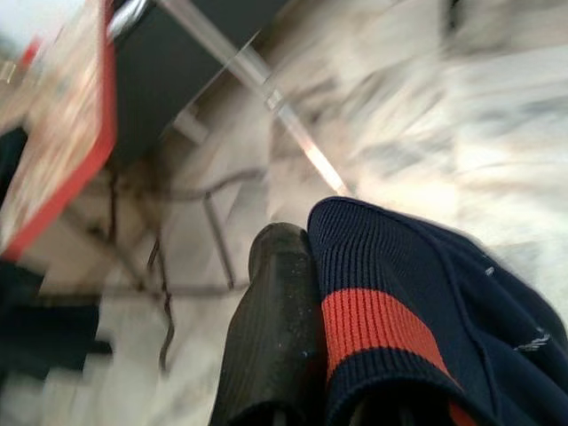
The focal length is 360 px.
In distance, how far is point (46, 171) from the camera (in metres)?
0.41

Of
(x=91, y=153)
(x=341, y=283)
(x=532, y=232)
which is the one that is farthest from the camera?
(x=532, y=232)

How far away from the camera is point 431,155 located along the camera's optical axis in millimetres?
954

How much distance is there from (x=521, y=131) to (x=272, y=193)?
73.3 centimetres

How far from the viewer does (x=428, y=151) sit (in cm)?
96.5

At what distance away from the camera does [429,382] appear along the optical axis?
0.07 meters

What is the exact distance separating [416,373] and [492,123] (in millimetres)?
988

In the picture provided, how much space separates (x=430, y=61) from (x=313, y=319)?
47.70 inches

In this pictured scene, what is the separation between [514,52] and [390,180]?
0.45 metres

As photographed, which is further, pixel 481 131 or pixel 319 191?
pixel 319 191

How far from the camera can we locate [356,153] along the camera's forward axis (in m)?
1.11

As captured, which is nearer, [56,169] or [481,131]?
[56,169]

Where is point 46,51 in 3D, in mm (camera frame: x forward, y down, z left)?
(879, -394, 586)

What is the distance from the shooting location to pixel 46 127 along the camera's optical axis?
20.22 inches

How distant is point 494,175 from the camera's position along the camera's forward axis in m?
0.84

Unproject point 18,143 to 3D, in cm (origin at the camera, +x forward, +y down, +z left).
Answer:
(54.7, -10.5, 40.8)

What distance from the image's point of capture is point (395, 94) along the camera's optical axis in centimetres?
111.8
